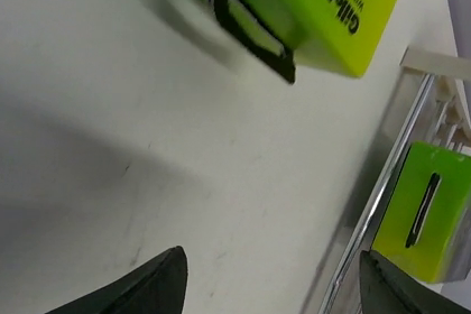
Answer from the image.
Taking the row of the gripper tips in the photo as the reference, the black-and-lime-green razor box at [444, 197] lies above it.
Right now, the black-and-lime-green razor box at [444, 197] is 21.4 centimeters from the gripper tips.
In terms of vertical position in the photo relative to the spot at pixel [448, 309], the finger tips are further up.
